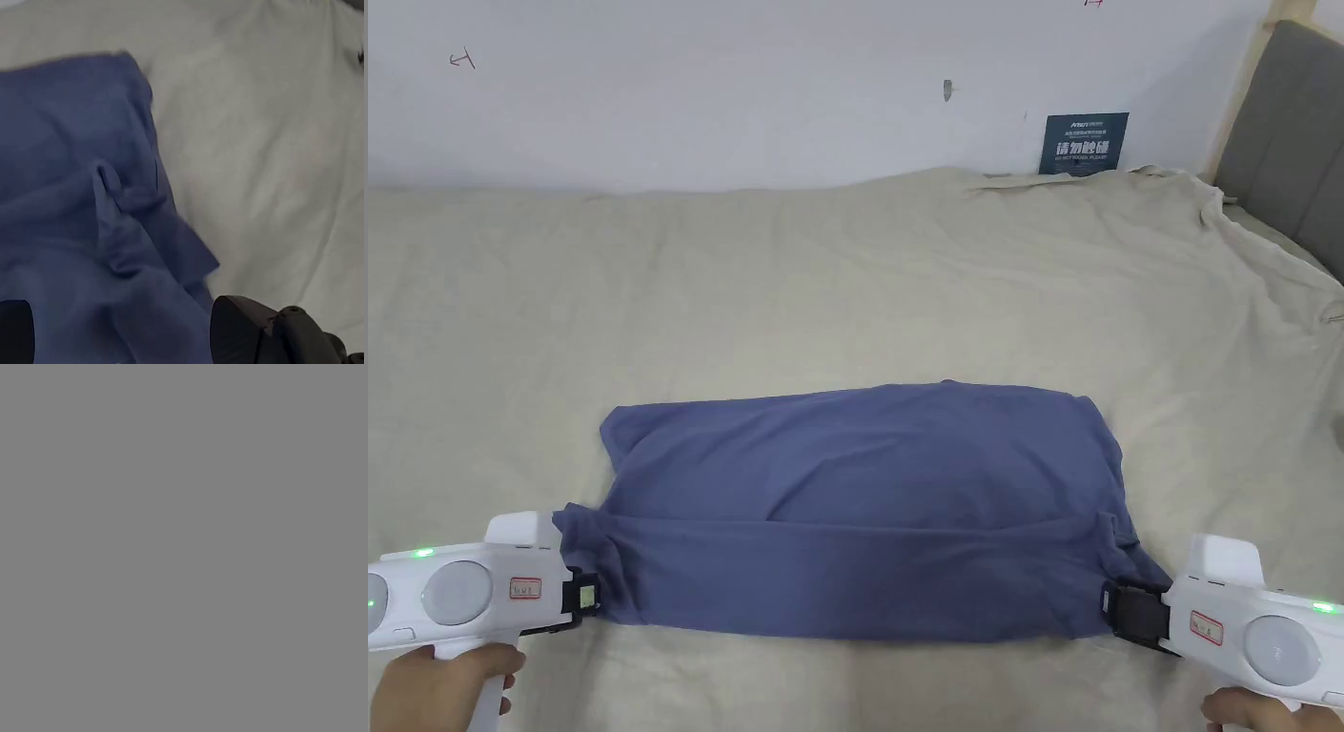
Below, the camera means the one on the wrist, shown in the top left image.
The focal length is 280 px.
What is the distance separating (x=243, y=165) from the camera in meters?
0.234

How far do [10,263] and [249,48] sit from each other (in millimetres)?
361

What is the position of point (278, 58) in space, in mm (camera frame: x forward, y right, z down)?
(323, 126, -152)

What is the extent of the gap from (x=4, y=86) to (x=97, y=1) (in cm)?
36.4

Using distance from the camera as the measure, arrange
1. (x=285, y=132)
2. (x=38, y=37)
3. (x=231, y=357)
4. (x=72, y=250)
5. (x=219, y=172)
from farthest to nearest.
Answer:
1. (x=38, y=37)
2. (x=285, y=132)
3. (x=219, y=172)
4. (x=72, y=250)
5. (x=231, y=357)

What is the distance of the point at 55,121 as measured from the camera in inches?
9.65

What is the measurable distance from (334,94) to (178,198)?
0.223 metres

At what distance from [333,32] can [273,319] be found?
0.452 metres

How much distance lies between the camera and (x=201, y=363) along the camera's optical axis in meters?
0.146

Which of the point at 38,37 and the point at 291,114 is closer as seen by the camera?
the point at 291,114

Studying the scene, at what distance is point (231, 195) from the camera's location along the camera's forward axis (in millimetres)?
218

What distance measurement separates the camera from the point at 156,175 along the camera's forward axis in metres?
0.217

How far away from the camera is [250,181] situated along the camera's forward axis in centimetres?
22.5

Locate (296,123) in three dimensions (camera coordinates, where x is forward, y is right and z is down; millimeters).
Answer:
(261, 114, -56)

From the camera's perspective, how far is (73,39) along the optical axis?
15.10 inches

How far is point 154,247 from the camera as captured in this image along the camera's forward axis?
0.592 feet

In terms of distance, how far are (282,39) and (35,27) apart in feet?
1.507

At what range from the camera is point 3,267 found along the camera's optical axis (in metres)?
0.169

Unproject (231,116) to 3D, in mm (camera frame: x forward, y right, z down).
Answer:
(266, 49, -63)

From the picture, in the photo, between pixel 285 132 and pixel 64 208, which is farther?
pixel 285 132

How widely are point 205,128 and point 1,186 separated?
0.634ft

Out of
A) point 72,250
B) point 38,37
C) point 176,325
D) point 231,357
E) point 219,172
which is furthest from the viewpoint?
point 38,37
